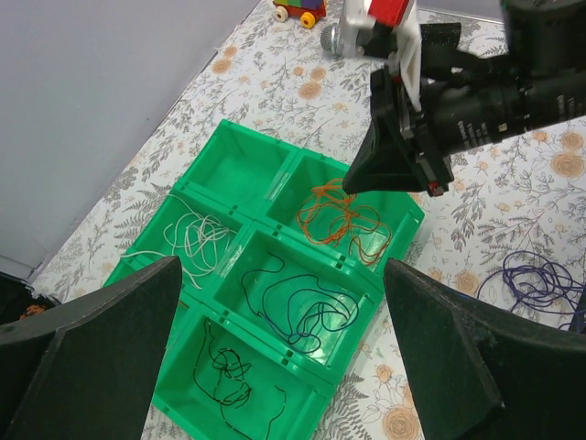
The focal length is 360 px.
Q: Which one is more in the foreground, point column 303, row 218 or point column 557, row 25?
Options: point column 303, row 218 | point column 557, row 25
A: point column 557, row 25
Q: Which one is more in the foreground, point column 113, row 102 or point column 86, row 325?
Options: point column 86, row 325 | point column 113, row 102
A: point column 86, row 325
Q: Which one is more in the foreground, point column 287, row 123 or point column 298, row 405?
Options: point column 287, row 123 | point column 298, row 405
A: point column 298, row 405
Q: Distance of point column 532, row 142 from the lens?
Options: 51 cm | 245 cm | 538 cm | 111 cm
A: 51 cm
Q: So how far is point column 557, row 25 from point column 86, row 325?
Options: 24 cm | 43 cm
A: 24 cm
